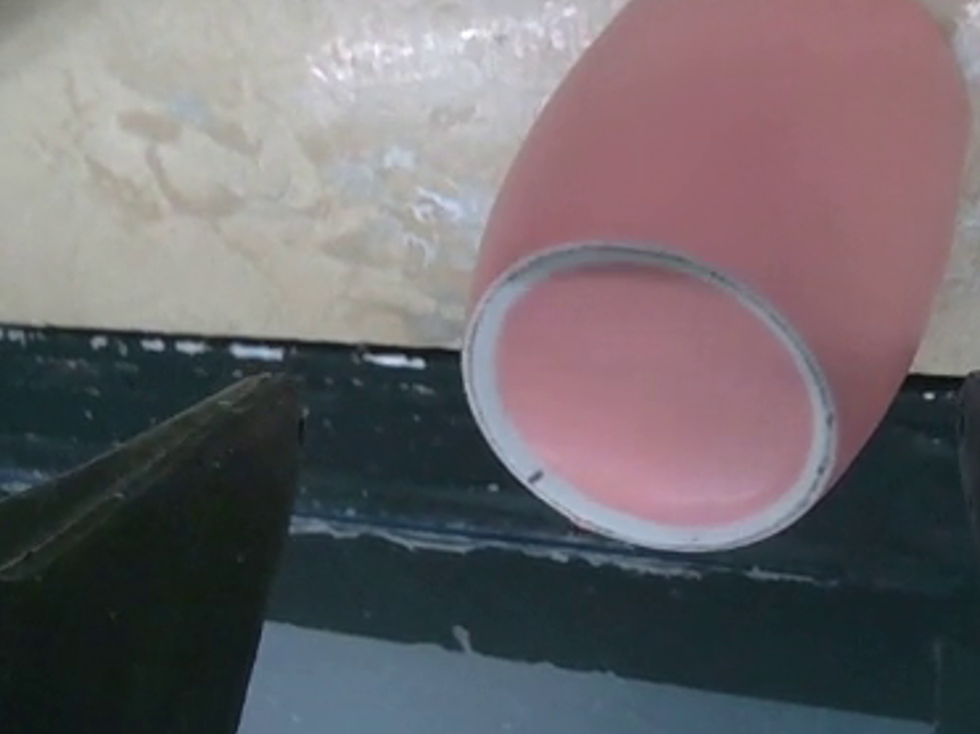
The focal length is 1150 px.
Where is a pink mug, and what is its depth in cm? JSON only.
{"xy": [717, 238], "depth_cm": 15.8}
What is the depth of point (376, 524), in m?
0.350
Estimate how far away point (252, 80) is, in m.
0.286
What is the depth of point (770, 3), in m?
0.202
